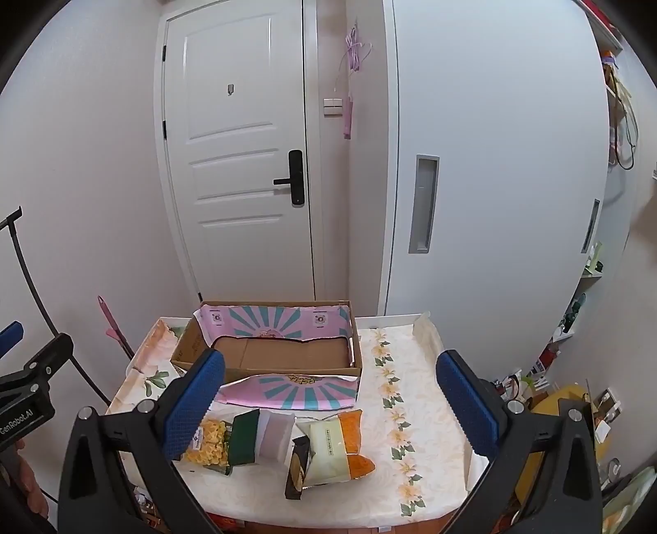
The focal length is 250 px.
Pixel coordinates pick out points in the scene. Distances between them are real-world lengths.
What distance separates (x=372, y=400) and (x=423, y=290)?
27.6 centimetres

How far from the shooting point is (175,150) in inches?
39.83

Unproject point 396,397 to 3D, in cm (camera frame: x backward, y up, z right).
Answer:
(-40.3, -20.7, 12.0)

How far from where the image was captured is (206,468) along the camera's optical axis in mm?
276

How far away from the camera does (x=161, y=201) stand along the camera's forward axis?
1.108 m

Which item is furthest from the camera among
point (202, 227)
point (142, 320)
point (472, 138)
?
point (202, 227)

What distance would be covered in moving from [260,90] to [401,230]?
1012 mm

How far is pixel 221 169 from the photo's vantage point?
3.607 ft

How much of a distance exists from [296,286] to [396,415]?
3.802 ft

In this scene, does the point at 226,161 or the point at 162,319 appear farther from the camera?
the point at 226,161

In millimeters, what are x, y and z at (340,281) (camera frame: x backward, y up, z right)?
(-1465, -6, 65)

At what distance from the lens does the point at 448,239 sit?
483mm

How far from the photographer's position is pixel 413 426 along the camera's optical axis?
34.7 centimetres

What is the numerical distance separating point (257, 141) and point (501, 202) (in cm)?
105.9

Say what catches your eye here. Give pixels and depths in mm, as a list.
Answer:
- wardrobe [493,185]: 418 mm
- table [415,415]: 366 mm
- dark packet [299,468]: 271 mm

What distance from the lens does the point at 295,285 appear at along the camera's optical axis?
4.812 feet

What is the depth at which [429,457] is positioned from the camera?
0.964 feet

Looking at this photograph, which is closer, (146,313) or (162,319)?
(162,319)
